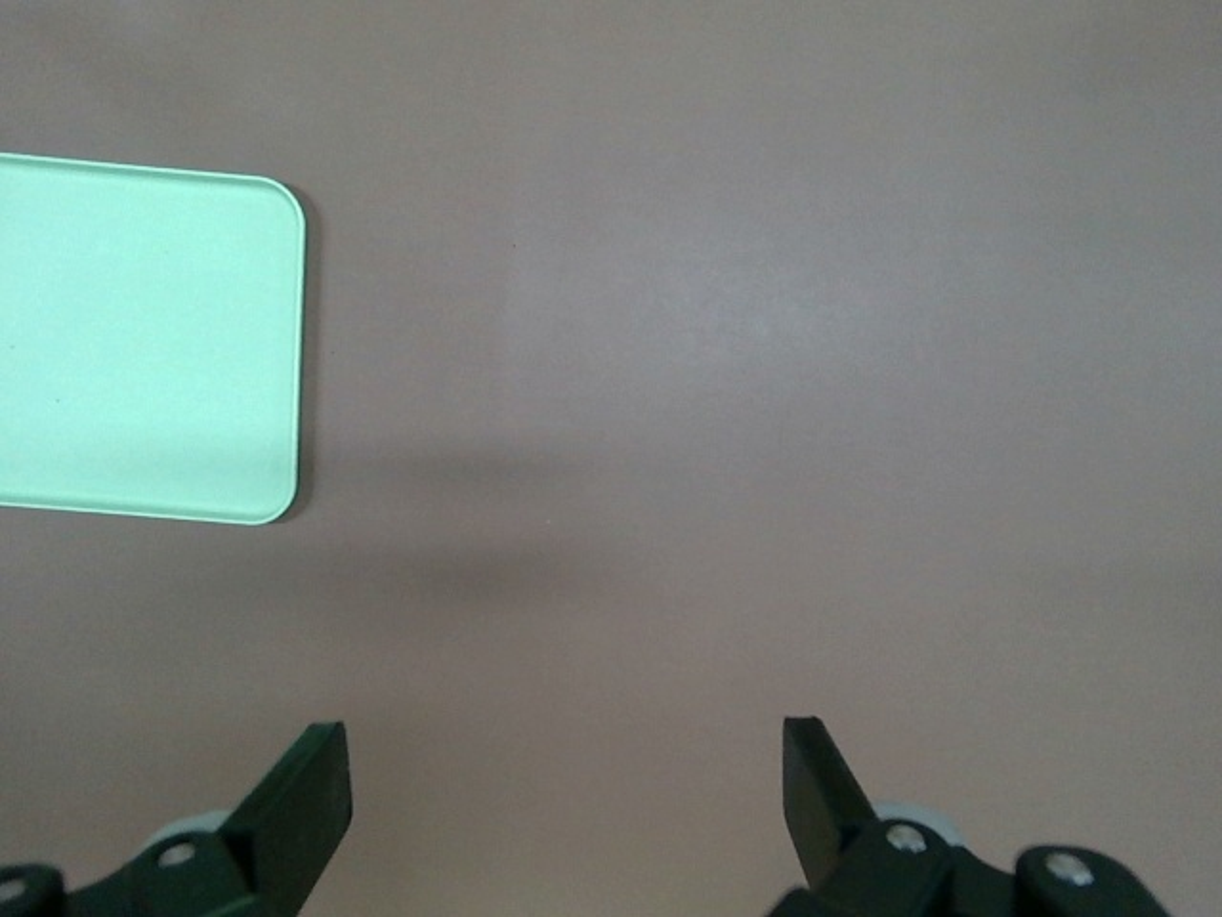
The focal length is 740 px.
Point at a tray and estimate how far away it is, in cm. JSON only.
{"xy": [149, 281], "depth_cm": 56.1}
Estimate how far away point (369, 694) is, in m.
0.609
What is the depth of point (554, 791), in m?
0.621
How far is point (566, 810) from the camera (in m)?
0.623
